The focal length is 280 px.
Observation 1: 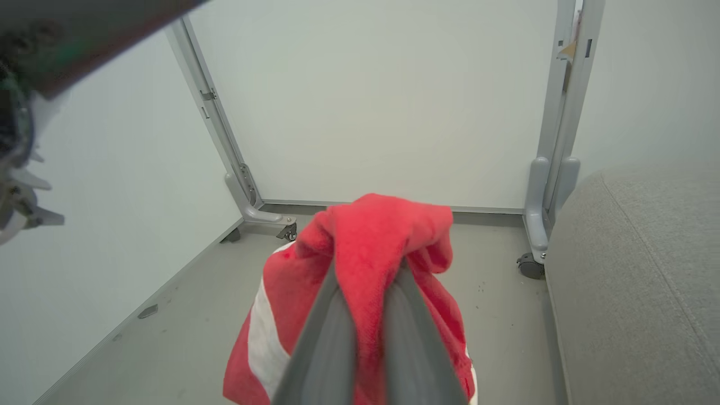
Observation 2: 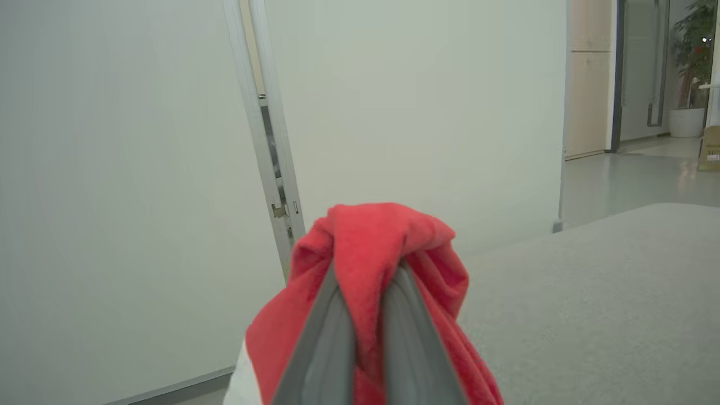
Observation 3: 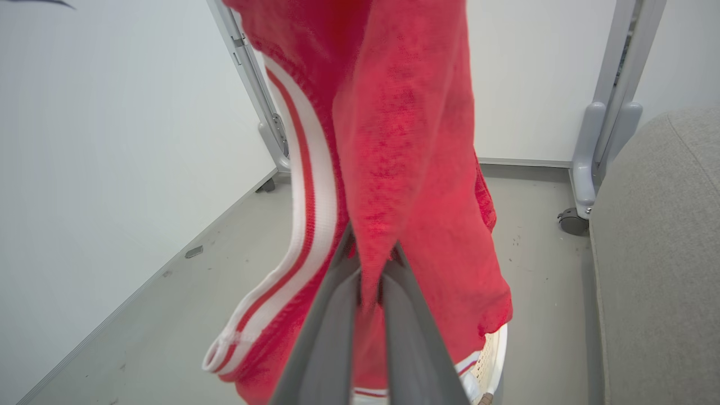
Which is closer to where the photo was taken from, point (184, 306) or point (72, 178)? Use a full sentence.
Of point (72, 178) and point (184, 306), the one nearer the lens is point (72, 178).
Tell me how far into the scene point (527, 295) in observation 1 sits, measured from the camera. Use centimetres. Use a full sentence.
Point (527, 295) in observation 1 has a depth from the camera of 62.6 cm.
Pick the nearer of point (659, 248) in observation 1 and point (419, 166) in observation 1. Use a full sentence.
Of point (419, 166) in observation 1 and point (659, 248) in observation 1, the one nearer the lens is point (659, 248) in observation 1.
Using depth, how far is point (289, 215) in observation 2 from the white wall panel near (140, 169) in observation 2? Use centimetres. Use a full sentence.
The 3D distance between point (289, 215) in observation 2 and the white wall panel near (140, 169) in observation 2 comes to 34.9 cm.
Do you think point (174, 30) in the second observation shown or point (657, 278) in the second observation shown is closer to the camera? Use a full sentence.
Of point (657, 278) in the second observation shown and point (174, 30) in the second observation shown, the one nearer the lens is point (657, 278) in the second observation shown.
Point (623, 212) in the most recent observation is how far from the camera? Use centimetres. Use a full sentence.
The photo places point (623, 212) in the most recent observation at a depth of 36.7 cm.
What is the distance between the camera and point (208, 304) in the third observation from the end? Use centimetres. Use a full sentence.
By my estimate, point (208, 304) in the third observation from the end is 78.8 cm from the camera.
